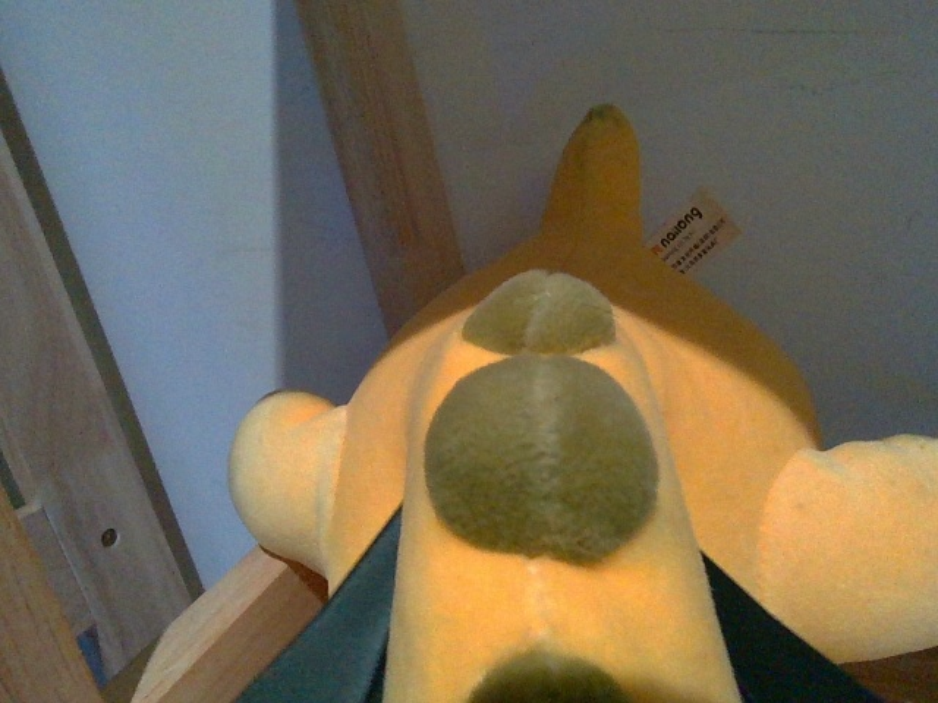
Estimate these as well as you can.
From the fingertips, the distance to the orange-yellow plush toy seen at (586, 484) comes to 0.040 metres.
